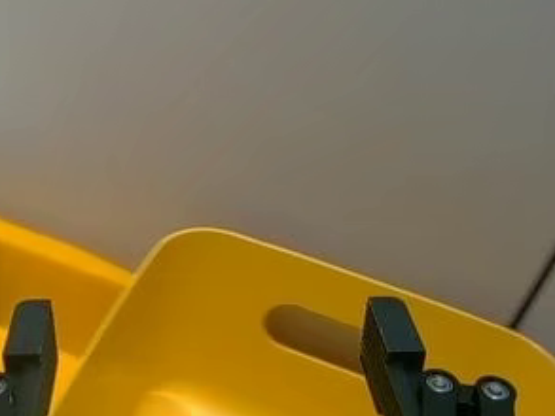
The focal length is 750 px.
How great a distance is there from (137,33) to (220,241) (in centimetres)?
11.1

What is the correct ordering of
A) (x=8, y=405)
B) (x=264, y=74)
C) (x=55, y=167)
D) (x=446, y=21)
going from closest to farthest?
1. (x=8, y=405)
2. (x=446, y=21)
3. (x=264, y=74)
4. (x=55, y=167)

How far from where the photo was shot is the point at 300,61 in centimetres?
33.4

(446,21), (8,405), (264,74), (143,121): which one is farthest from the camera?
(143,121)

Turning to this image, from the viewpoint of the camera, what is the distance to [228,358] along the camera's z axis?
0.418 metres

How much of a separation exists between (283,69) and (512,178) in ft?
0.364

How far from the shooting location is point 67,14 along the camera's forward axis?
0.344m

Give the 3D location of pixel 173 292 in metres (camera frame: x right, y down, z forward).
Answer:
(-0.055, 0.044, 0.386)

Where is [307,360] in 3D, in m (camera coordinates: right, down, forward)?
(0.015, 0.081, 0.406)

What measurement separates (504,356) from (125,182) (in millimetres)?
206

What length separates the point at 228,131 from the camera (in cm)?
36.0

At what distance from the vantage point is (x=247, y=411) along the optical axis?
1.412 feet

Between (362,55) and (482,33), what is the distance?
4.8 cm

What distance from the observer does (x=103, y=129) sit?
14.75 inches

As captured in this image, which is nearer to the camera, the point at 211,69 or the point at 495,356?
the point at 211,69

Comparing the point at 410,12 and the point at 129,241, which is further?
the point at 129,241

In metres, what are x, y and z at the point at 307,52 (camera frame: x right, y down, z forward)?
(0.013, -0.069, 0.330)

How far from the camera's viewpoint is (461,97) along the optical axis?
1.075 feet

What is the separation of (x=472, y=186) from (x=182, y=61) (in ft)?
0.469

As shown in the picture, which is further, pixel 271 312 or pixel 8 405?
pixel 271 312

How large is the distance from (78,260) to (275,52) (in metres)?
0.162

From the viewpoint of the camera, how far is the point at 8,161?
40.0 cm

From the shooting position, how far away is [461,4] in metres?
0.307
